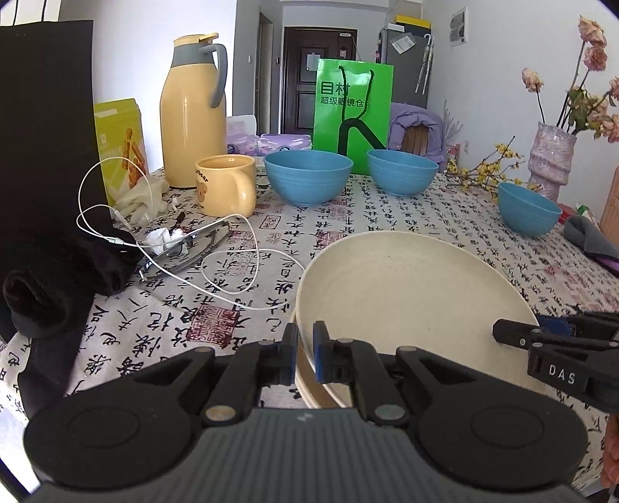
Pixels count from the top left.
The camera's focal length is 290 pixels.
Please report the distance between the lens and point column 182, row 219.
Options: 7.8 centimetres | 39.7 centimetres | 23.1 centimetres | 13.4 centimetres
39.7 centimetres
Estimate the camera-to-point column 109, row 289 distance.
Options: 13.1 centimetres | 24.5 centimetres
24.5 centimetres
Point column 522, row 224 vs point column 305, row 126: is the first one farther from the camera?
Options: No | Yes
No
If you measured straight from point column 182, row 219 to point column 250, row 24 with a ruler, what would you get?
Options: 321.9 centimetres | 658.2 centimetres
321.9 centimetres
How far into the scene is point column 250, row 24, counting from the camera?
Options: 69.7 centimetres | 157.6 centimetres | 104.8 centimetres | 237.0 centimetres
237.0 centimetres
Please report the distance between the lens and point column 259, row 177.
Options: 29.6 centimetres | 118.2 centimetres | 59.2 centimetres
59.2 centimetres
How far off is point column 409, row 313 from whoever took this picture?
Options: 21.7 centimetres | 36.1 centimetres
21.7 centimetres
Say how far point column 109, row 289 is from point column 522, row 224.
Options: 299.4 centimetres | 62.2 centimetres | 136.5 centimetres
62.2 centimetres
